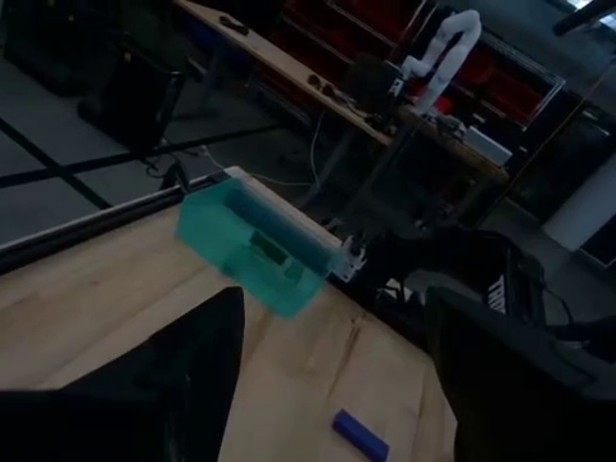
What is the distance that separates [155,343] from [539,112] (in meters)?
4.584

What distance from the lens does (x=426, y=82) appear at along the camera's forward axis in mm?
2548

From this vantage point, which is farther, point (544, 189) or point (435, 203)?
point (544, 189)

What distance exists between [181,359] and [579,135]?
5.460 meters

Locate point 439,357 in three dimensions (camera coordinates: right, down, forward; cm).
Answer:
(3.0, 2.9, 9.6)

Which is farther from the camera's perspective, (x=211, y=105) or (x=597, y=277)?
(x=597, y=277)

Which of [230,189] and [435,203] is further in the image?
[435,203]

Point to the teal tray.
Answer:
(257, 250)

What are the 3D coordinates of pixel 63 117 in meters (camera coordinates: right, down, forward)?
(-1.428, -0.662, 2.377)

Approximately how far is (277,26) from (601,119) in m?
3.500

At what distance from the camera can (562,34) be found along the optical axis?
4.005 m

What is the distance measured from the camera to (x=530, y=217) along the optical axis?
17.041 ft

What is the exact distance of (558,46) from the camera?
4036mm

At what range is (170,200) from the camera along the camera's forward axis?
72.7cm

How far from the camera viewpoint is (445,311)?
93 millimetres

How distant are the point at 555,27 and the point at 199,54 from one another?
3.370 metres

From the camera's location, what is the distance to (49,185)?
1.875m

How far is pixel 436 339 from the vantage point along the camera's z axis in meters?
0.098
